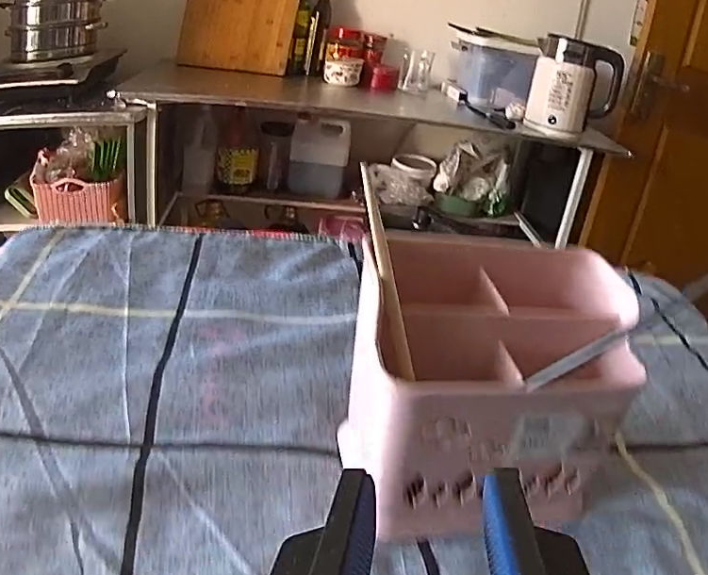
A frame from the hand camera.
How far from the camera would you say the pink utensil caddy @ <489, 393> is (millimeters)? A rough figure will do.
258 millimeters
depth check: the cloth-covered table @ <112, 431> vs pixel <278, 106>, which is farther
pixel <278, 106>
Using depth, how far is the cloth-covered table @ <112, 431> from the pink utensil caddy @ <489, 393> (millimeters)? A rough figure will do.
240 millimeters
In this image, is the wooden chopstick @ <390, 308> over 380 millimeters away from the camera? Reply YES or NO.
NO
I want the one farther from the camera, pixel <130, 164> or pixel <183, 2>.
pixel <183, 2>
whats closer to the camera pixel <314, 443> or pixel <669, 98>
pixel <314, 443>
